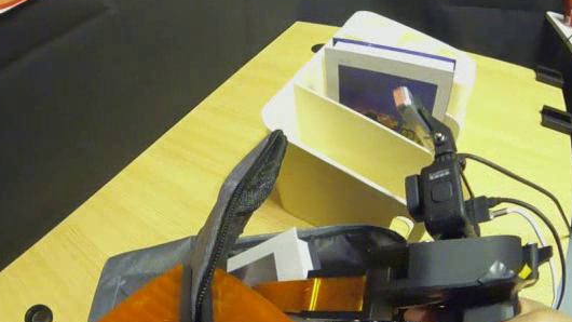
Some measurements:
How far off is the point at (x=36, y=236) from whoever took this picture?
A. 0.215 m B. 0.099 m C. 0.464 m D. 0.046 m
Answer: C.
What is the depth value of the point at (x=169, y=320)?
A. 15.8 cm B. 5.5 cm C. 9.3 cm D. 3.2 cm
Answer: C.
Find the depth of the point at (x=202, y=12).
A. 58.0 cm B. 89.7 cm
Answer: A.
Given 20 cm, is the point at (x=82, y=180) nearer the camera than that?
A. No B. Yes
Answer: A.
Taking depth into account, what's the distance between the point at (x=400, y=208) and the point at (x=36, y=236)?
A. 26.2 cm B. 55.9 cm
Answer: B.
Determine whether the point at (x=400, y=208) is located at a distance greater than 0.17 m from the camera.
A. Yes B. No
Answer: A.
